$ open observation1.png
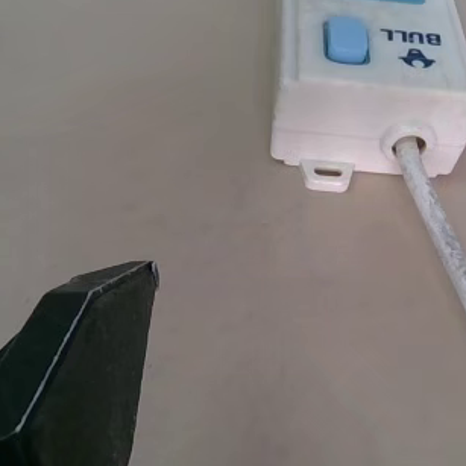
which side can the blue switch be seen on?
Right.

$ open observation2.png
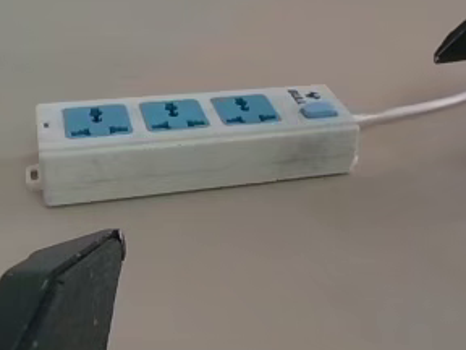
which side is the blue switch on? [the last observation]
Right.

